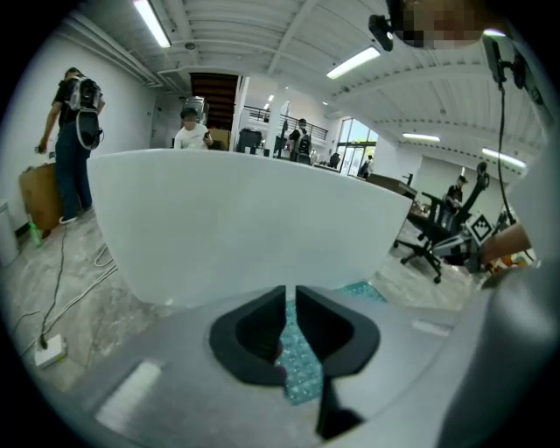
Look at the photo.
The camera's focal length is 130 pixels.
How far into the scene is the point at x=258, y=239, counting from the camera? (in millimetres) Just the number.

381

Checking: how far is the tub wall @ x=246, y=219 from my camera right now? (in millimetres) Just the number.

340

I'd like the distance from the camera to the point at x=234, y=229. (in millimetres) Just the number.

343

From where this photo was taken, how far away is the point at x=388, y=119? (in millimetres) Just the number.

2798

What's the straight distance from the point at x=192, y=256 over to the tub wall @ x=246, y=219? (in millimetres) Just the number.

204

